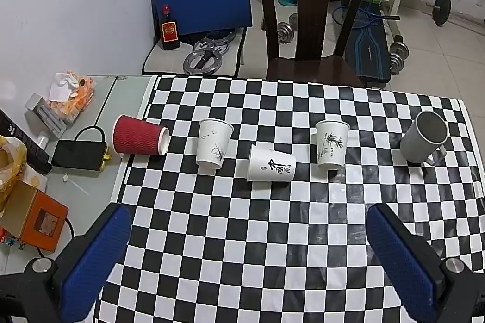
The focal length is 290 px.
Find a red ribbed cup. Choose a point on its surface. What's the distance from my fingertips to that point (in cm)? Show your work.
Where the fingertips would meet: pixel (246, 194), depth ≈ 13.1 cm
Red ribbed cup: pixel (141, 135), depth ≈ 56.1 cm
Ahead = object depth − fingertip depth = 56.1 − 13.1 = 43.0 cm
Right of the fingertips ≈ -21.8 cm
Down from the fingertips ≈ -0.4 cm
Distance = √(ahead² + right² + down²) = √(43.0² + (-21.8)² + (-0.4)²) = 48.2 cm
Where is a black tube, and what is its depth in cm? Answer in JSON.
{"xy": [14, 134], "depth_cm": 45.5}
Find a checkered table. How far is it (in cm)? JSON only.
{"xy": [291, 247], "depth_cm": 48.4}
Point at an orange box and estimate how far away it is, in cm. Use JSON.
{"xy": [34, 222], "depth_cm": 42.1}
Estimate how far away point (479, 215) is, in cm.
46.8
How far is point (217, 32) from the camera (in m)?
1.289
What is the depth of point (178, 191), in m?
0.557
